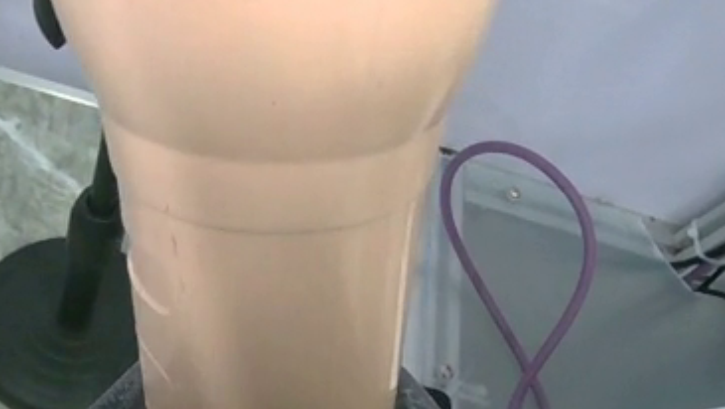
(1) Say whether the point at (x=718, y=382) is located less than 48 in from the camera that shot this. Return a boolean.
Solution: true
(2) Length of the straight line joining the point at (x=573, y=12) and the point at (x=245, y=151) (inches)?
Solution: Roughly 19.3 in in a straight line.
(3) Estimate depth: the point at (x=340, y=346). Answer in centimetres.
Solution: It's 9.7 cm away.
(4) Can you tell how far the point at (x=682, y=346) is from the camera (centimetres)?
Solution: Around 65.8 cm.
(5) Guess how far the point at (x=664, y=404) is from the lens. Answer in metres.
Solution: Depth: 0.624 m.
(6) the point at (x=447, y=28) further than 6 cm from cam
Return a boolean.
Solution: true
